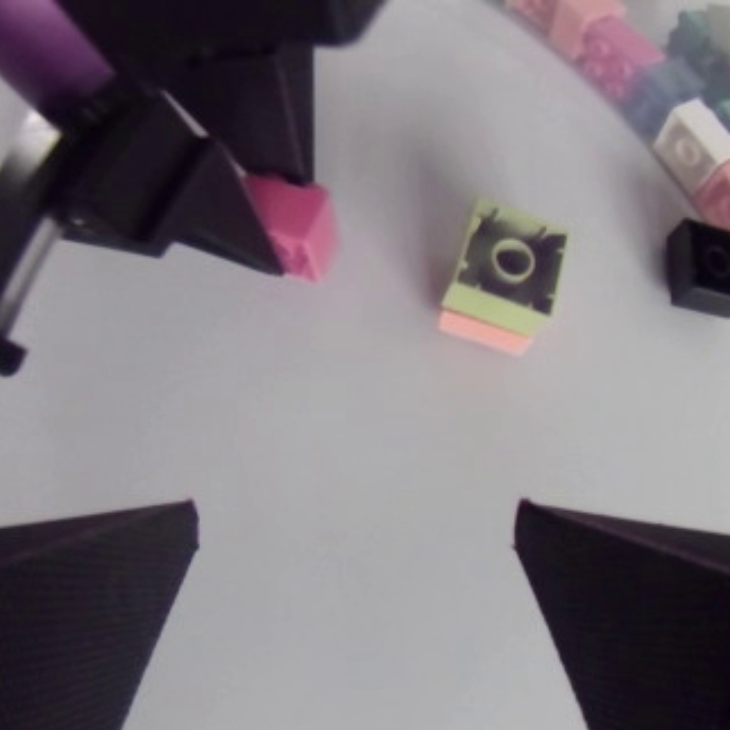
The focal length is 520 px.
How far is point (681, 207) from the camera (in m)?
0.192
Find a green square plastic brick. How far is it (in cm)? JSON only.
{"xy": [511, 259], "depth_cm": 14.9}
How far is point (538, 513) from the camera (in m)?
0.092
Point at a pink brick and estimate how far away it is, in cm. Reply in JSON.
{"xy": [295, 207], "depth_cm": 16.0}
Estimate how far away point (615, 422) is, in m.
0.175
